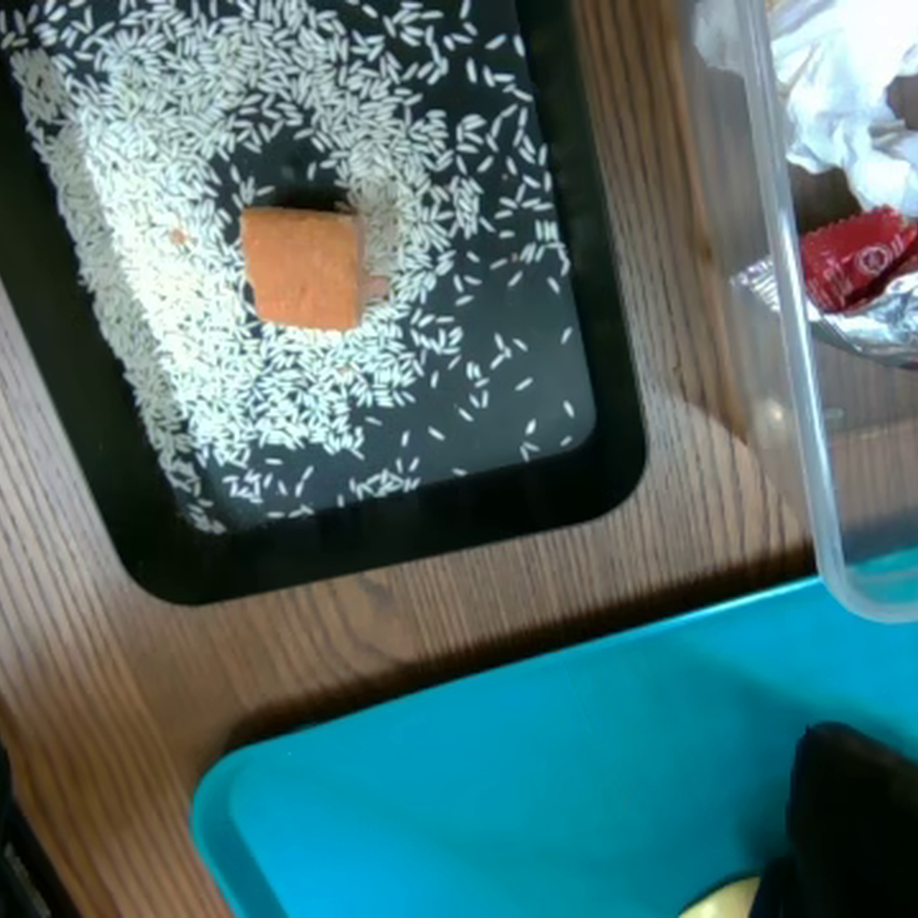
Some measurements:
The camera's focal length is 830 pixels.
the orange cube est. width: 4 cm
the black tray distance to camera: 31 cm
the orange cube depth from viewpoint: 26 cm
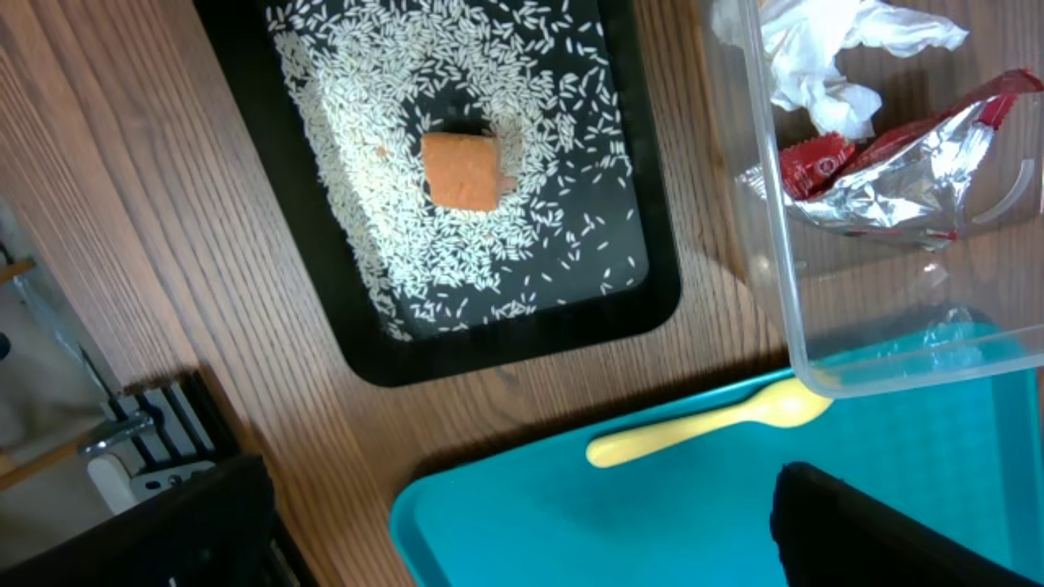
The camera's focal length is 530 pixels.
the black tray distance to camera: 32 cm
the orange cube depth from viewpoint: 26 cm
